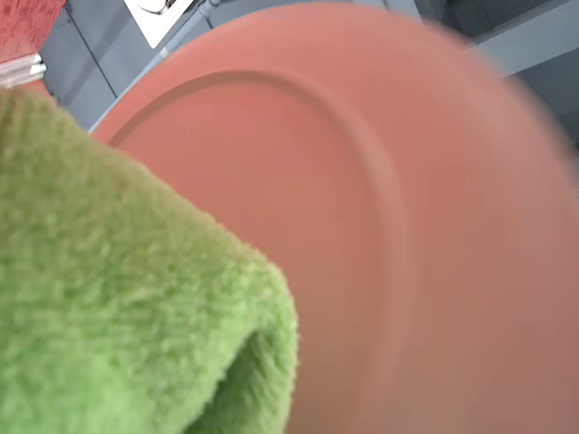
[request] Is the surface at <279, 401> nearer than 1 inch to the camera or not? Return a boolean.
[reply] False
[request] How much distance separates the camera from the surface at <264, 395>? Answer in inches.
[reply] 2.7
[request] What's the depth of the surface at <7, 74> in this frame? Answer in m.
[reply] 0.599
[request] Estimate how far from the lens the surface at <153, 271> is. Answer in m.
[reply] 0.057
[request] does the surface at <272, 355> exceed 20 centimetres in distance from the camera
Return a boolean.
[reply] False
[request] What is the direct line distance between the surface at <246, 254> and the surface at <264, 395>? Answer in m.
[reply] 0.025
